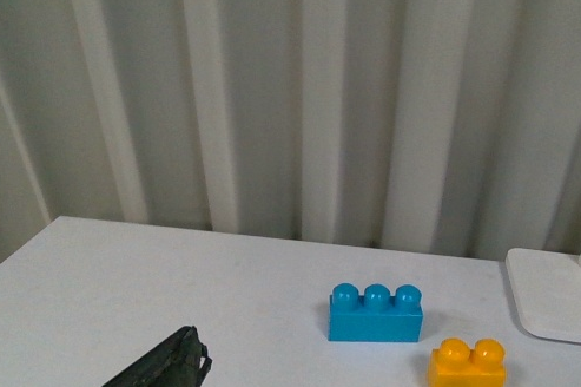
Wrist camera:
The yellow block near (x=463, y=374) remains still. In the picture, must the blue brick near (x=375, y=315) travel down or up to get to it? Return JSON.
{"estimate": "down"}
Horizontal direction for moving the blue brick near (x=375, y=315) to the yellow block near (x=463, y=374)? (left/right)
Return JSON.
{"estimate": "right"}
